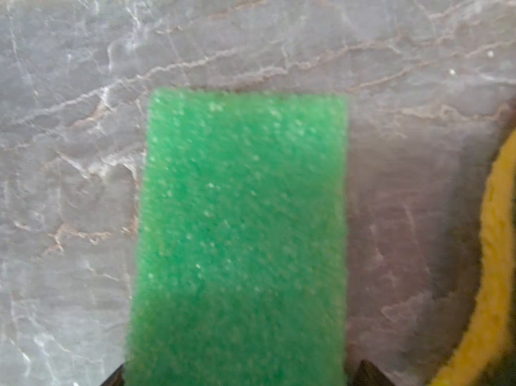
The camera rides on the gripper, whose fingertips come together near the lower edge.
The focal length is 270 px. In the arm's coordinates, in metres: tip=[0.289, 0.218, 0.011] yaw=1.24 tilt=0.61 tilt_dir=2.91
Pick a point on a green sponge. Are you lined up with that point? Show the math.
Green sponge: at (200, 305)
Going straight down, the gripper lands at: (238, 376)
Error right in the picture ~ -0.014 m
Error up in the picture ~ 0.025 m
Picture right, in the arm's axes = (cos(yaw), sin(yaw)) = (cos(1.24), sin(1.24)) = (0.325, 0.946)
Picture up, in the arm's axes = (-sin(yaw), cos(yaw)) = (-0.946, 0.325)
Move = error right * picture right + error up * picture up = -0.014 * (0.325, 0.946) + 0.025 * (-0.946, 0.325) = (-0.028, -0.005) m
New position = tip + move = (0.289, 0.218) + (-0.028, -0.005) = (0.261, 0.213) m
Length of the move = sqrt((-0.028)**2 + (-0.005)**2) = 0.028 m
Lined up (within 0.02 m)? 0.028 >= 0.02, so no
